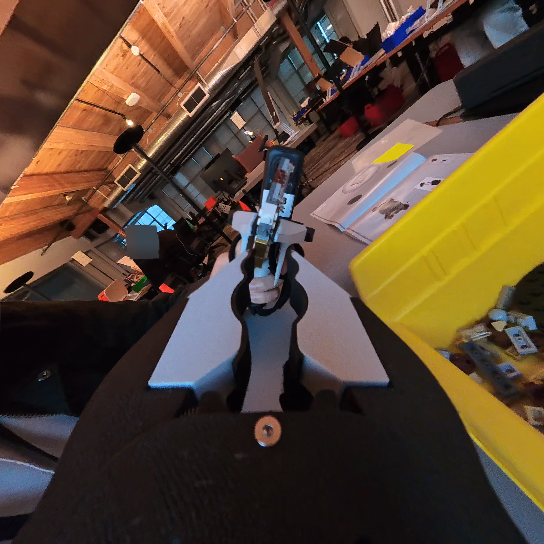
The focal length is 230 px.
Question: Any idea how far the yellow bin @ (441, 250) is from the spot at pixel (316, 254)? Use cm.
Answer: As the crow flies, the yellow bin @ (441, 250) to the spot at pixel (316, 254) is 26.5 cm.

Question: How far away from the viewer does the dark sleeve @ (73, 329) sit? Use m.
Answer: In this image, the depth of the dark sleeve @ (73, 329) is roughly 0.335 m.

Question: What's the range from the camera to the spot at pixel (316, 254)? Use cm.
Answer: The spot at pixel (316, 254) is at a depth of 40.7 cm.

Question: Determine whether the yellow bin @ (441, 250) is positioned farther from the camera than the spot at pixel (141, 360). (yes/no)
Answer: yes

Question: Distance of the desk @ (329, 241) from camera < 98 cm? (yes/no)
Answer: yes

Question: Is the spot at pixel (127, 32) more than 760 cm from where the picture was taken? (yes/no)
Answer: no

